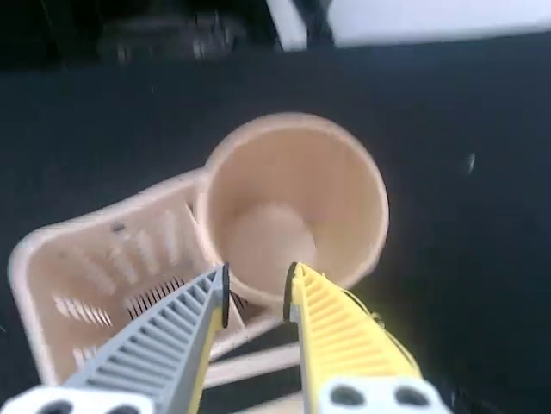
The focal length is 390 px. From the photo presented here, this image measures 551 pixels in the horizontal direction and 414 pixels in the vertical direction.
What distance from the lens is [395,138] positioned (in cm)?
40.5

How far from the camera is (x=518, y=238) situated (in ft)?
1.258

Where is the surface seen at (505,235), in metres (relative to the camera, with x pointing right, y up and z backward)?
(0.233, -0.032, -0.382)

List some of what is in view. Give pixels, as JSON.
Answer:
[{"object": "top cup", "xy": [293, 216]}, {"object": "basket", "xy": [95, 268]}]

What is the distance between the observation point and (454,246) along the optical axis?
1.213ft

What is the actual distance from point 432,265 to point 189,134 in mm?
256

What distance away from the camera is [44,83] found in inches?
14.80

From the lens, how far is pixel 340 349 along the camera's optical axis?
0.286ft

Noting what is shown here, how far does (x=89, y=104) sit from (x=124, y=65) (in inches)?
2.20

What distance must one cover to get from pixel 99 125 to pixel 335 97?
0.237 meters

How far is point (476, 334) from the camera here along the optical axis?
34.3 centimetres

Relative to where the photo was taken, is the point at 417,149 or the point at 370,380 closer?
the point at 370,380

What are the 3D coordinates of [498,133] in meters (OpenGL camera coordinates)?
(0.253, 0.075, -0.428)

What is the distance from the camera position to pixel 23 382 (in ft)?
0.923

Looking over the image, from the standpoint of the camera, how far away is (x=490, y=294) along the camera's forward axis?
35.8 centimetres

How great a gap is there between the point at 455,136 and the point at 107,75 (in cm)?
36.3

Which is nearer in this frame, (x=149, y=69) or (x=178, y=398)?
(x=178, y=398)
